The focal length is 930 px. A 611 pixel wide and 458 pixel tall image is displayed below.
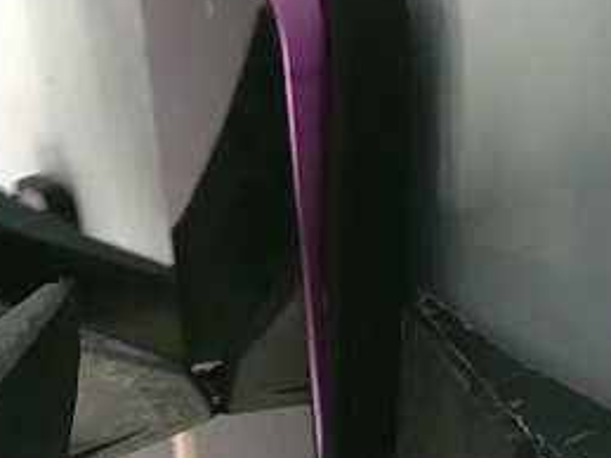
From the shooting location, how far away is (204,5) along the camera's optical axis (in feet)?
0.48

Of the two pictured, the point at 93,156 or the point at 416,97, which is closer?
the point at 416,97

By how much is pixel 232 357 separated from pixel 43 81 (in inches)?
9.05

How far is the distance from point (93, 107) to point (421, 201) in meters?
0.19

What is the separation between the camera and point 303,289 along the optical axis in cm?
13.3

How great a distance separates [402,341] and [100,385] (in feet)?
0.25

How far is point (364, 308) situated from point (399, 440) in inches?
0.82

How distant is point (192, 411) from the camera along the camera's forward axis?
188 millimetres

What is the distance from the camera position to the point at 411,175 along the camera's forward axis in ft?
0.47

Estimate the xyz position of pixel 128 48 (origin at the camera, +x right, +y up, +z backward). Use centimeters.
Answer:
(-5.1, 5.2, -26.0)

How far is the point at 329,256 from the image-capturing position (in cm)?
12.9

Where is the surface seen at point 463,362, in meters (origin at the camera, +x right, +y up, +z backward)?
(0.018, -0.015, -0.108)

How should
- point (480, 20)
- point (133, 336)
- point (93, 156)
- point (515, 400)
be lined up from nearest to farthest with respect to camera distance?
point (515, 400) → point (480, 20) → point (133, 336) → point (93, 156)

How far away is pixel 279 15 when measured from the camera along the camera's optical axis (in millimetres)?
120

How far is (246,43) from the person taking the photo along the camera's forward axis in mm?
134

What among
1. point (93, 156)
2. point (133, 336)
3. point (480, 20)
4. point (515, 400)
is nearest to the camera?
point (515, 400)

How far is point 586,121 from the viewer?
109mm

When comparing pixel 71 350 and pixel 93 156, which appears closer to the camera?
pixel 71 350

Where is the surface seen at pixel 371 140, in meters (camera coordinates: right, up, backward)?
(0.009, 0.012, -0.124)

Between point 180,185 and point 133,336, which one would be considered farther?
point 133,336

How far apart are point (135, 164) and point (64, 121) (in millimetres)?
84

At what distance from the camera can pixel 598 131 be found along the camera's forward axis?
4.24 inches
